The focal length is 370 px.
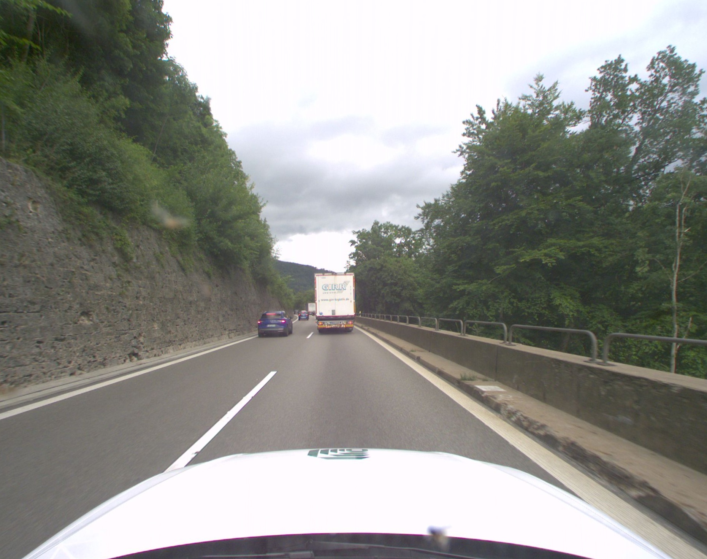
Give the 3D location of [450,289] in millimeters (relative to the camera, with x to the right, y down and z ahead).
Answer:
(7280, 825, 28389)

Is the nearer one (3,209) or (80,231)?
(3,209)

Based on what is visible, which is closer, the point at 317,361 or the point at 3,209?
the point at 3,209

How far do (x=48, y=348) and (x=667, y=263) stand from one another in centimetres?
3239

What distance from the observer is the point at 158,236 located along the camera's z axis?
15.2 m

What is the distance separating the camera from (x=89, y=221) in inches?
415

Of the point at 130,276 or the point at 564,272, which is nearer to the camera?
the point at 130,276

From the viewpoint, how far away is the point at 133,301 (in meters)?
11.7

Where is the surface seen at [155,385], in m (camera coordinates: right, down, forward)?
(-4.20, 2.22, 7.45)

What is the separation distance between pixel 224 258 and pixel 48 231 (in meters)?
14.3

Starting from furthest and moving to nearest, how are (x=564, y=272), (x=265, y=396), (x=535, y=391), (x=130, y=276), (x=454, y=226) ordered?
(x=564, y=272)
(x=454, y=226)
(x=130, y=276)
(x=265, y=396)
(x=535, y=391)

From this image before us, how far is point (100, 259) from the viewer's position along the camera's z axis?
10.6 m

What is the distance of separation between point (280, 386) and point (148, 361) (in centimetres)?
633

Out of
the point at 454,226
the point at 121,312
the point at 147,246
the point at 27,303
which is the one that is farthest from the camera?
the point at 454,226

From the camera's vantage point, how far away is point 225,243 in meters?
21.1

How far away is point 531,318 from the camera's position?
35.0 m

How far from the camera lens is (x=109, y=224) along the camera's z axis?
1144 centimetres

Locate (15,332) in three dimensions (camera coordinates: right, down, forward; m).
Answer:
(-6.83, 1.07, 7.01)

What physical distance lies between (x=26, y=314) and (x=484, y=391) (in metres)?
9.25

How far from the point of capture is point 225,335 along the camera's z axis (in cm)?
2014

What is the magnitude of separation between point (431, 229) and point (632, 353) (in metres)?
19.7

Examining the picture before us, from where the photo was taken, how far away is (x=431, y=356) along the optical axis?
10937 millimetres

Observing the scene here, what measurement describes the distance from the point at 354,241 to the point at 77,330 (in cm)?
5979
